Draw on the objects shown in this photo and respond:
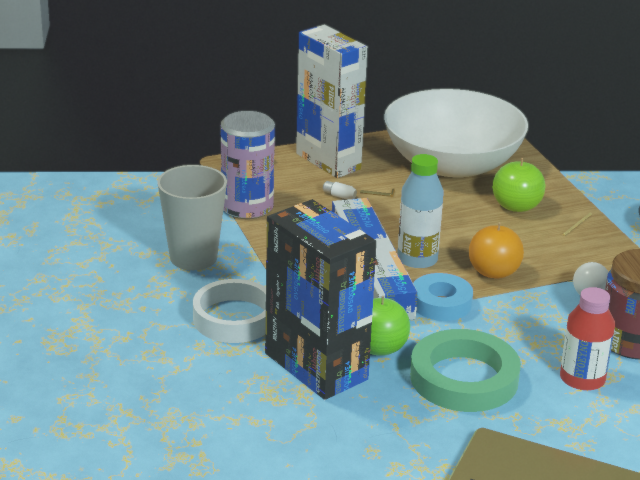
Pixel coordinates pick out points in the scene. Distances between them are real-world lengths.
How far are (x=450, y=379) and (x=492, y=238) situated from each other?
0.240 metres

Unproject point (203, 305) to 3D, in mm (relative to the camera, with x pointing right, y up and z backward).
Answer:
(-131, -74, -1622)

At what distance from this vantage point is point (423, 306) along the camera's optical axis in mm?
1622

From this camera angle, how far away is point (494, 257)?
5.460ft

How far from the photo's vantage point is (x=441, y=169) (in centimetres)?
186.3

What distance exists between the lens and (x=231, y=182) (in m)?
1.774

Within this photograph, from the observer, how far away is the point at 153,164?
11.158 feet

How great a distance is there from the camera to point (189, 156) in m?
3.440

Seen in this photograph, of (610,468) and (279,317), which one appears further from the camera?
(279,317)

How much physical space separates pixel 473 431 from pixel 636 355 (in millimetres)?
226

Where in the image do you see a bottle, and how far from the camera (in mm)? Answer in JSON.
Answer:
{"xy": [588, 341], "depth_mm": 1489}

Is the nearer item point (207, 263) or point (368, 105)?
point (207, 263)

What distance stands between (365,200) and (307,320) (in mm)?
337

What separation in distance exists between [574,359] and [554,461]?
0.144m

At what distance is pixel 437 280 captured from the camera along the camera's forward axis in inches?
65.26

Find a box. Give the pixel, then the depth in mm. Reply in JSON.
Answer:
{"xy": [331, 100], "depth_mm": 1851}

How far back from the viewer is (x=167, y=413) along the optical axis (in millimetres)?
1467

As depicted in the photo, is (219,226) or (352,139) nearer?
(219,226)

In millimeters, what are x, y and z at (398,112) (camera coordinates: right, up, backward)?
(107, 174, -1960)
